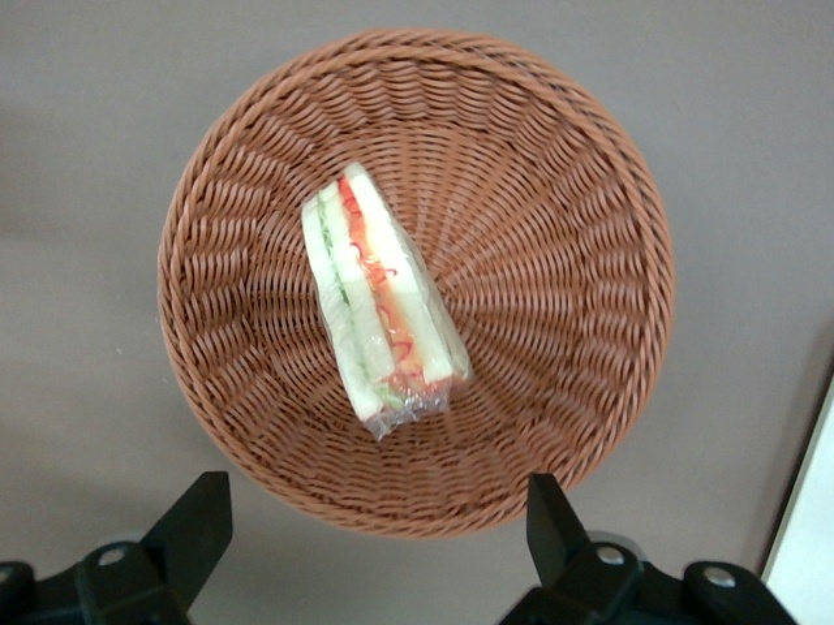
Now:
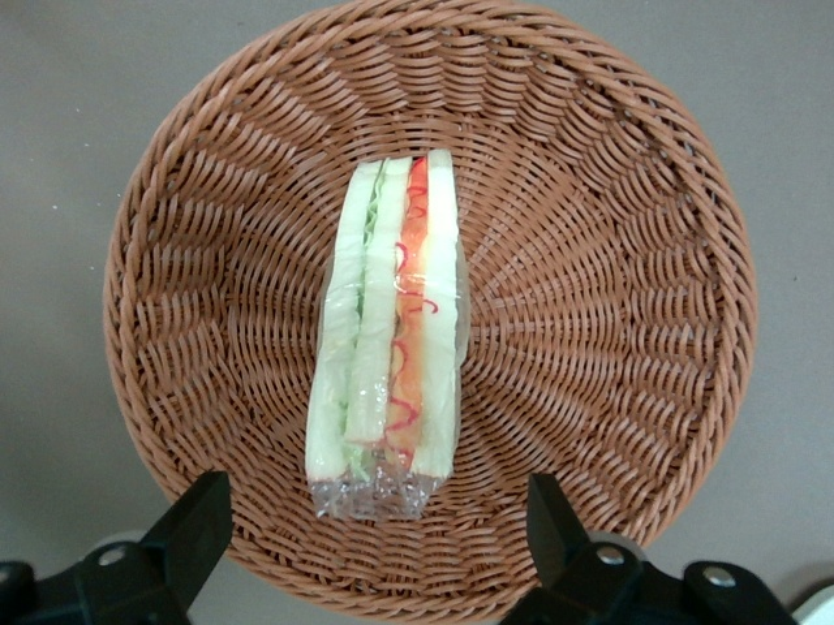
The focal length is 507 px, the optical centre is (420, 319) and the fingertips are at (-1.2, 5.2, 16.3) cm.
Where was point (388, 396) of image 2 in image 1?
[388, 343]
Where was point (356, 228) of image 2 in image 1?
[319, 249]
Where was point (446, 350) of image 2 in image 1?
[413, 294]
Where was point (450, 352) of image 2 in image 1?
[416, 294]
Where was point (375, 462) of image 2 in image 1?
[399, 388]
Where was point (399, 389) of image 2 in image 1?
[394, 335]
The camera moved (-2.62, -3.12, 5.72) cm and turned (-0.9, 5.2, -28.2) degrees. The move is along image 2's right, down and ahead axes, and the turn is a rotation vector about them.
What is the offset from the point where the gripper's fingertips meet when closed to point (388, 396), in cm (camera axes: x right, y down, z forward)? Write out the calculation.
Match in image 1: (388, 343)
Lens distortion: small
With the camera's turn undone = (388, 343) rotated by (0.9, -5.2, 28.2) degrees = (338, 306)
Disparity in y = 306 - 396 = -90 px
Pixels from centre = 306 - 319 = -13 px
Depth = (focal length · move down - pixels from centre · move ahead) / disparity = (507 · (-3.12) - (-13) · 5.72) / (-90) = (-1581.84 - (-74.36)) / (-90) = -1507.48 / (-90) = 16.7 cm
Right of the camera = (x - centre x) · depth / focal length = (388 - 420) · 16.7 / 507 = -1.1 cm
Down from the camera = (y - centre y) · depth / focal length = (396 - 319) · 16.7 / 507 = 2.5 cm
From the fingertips = (right, down, depth) - fingertips = (-1.1, 2.5, 16.7) - (-1.2, 5.2, 16.3) = (0.1, -2.7, 0.4) cm
Between the fingers? no
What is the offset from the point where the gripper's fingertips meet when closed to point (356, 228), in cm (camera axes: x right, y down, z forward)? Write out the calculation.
Match in image 1: (319, 249)
Lens distortion: small
With the camera's turn undone = (319, 249) rotated by (0.9, -5.2, 28.2) degrees = (320, 188)
Disparity in y = 188 - 228 = -40 px
Pixels from centre = 188 - 319 = -131 px
Depth = (focal length · move down - pixels from centre · move ahead) / disparity = (507 · (-3.12) - (-131) · 5.72) / (-40) = (-1581.84 - (-749.32)) / (-40) = -832.52 / (-40) = 20.8 cm
Right of the camera = (x - centre x) · depth / focal length = (356 - 420) · 20.8 / 507 = -2.6 cm
Down from the camera = (y - centre y) · depth / focal length = (228 - 319) · 20.8 / 507 = -3.7 cm
From the fingertips = (right, down, depth) - fingertips = (-2.6, -3.7, 20.8) - (-1.2, 5.2, 16.3) = (-1.4, -8.9, 4.5) cm
Between the fingers? no
